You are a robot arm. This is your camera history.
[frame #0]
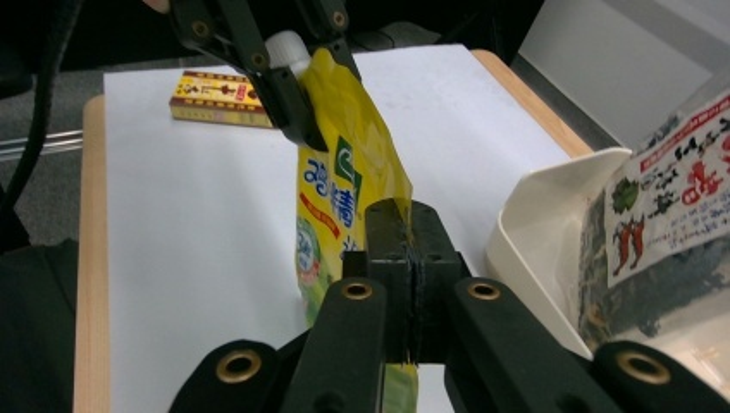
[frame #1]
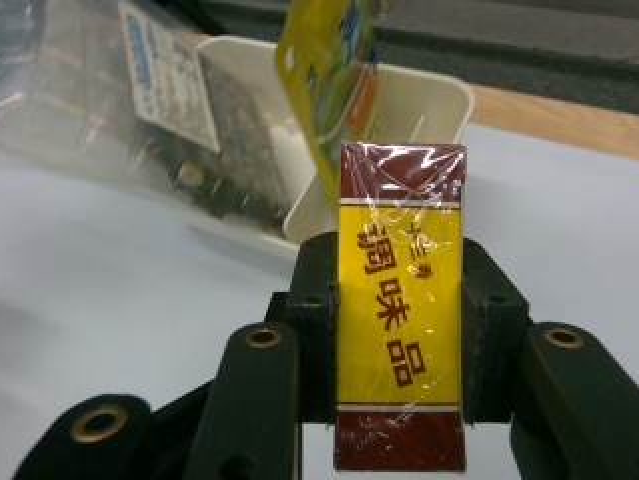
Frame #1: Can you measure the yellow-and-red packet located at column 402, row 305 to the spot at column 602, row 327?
approximately 267 millimetres
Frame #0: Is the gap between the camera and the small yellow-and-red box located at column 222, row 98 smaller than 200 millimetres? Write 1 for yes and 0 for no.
0
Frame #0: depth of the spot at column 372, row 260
approximately 81 millimetres
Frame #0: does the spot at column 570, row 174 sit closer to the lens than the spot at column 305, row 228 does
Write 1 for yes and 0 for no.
0
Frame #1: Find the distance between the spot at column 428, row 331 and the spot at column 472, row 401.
approximately 15 millimetres
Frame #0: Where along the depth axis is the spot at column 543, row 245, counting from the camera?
approximately 360 millimetres
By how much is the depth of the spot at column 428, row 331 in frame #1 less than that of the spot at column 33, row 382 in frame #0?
212 millimetres
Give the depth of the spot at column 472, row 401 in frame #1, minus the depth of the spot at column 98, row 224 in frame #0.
-246 millimetres
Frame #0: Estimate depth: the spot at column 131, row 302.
approximately 285 millimetres
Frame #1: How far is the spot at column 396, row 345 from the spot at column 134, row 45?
approximately 261 millimetres
